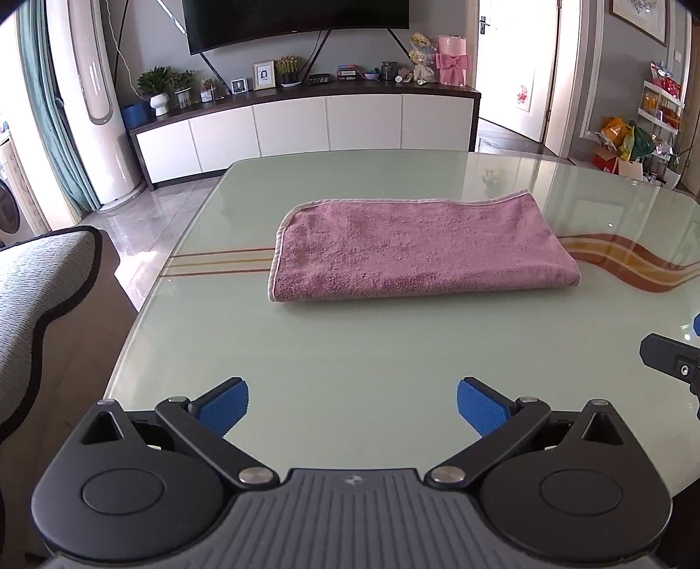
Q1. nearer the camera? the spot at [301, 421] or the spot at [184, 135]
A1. The spot at [301, 421].

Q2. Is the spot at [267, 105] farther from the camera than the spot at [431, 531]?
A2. Yes.

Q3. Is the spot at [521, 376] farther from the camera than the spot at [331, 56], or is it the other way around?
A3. The spot at [331, 56].

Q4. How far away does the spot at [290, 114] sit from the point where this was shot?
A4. 5.2 feet.

